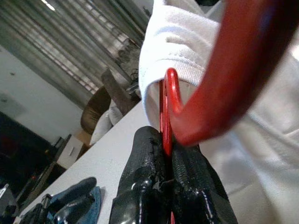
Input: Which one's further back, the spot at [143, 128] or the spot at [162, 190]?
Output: The spot at [143, 128].
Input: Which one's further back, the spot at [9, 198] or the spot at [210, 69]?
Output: The spot at [9, 198].
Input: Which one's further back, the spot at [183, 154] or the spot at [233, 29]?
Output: The spot at [183, 154].
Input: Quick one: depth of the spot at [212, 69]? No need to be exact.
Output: 6 cm.
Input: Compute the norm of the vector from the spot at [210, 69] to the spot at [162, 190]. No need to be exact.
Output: 4 cm.
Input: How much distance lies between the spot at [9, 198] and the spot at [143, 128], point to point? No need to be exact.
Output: 28 cm.
